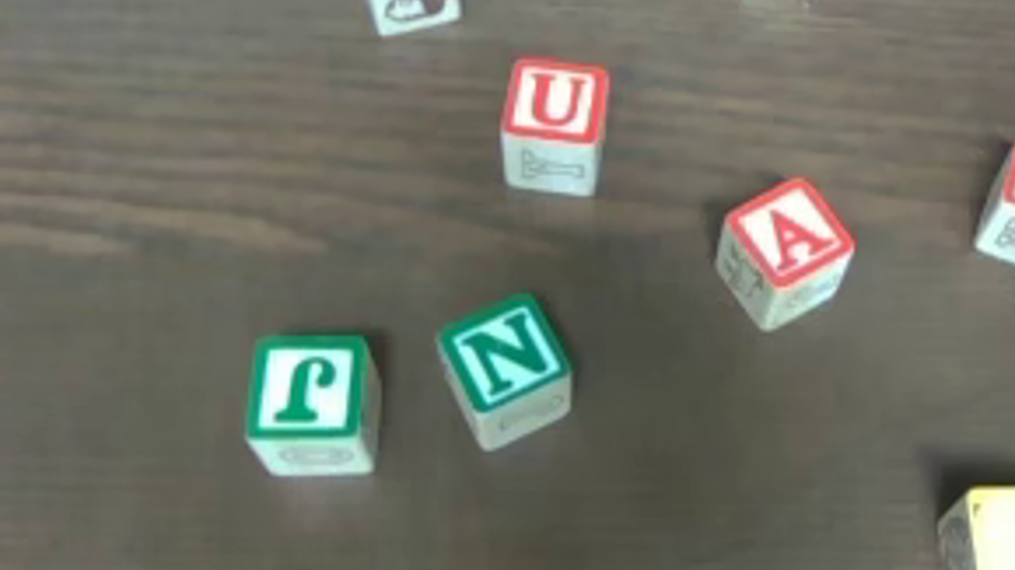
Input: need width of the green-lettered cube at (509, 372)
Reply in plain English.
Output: The green-lettered cube at (509, 372) has a width of 3.1 cm.
